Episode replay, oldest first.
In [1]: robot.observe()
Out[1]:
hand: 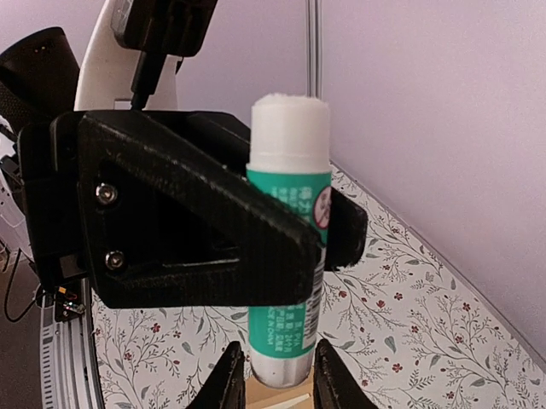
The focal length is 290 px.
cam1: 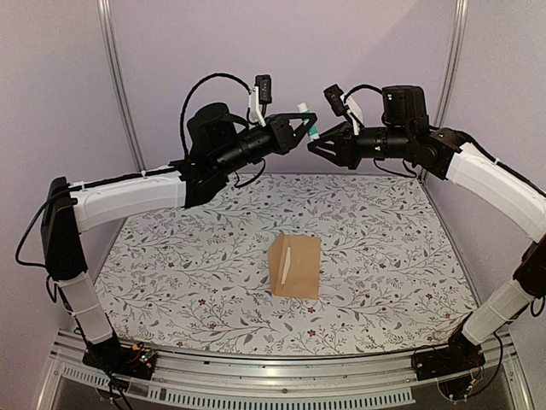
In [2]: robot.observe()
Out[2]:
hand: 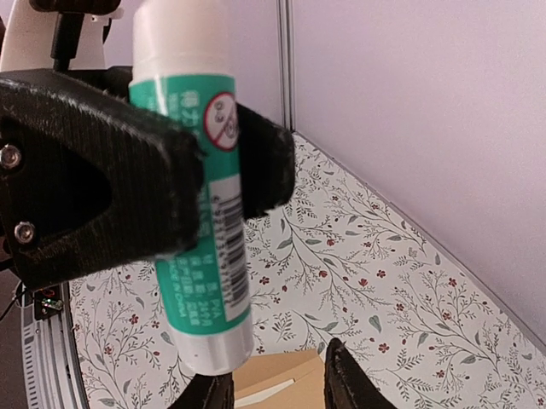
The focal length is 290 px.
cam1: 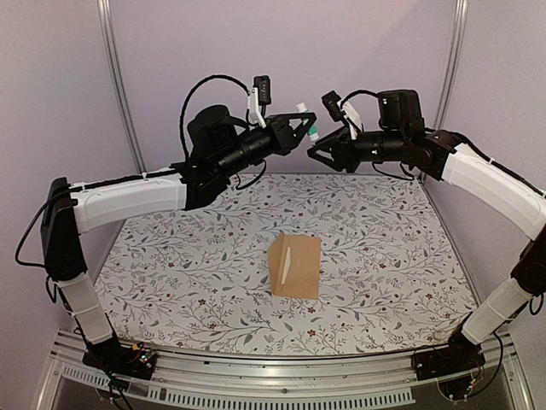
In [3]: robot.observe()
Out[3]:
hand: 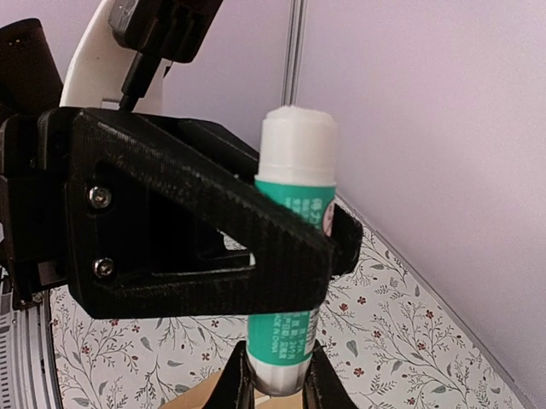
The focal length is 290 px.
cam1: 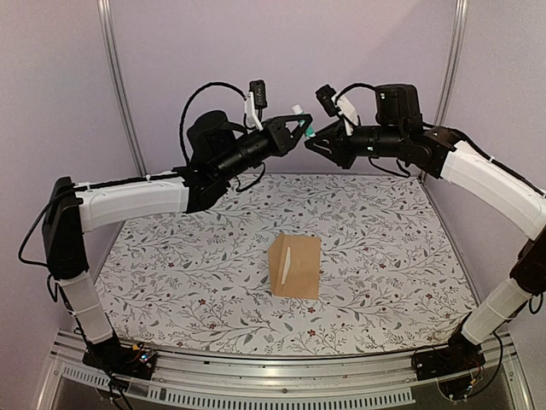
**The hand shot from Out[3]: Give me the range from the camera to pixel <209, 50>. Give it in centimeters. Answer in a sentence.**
It's roughly 62.8 cm from the lens.

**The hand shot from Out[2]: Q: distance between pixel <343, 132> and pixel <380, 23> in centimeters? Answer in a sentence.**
I'd say 29.6 cm.

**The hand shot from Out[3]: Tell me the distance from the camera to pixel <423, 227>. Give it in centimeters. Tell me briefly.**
About 54.4 cm from the camera.

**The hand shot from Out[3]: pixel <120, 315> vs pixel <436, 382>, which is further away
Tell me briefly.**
Looks like pixel <436, 382>.

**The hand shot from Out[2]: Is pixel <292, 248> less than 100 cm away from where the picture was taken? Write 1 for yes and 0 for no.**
1

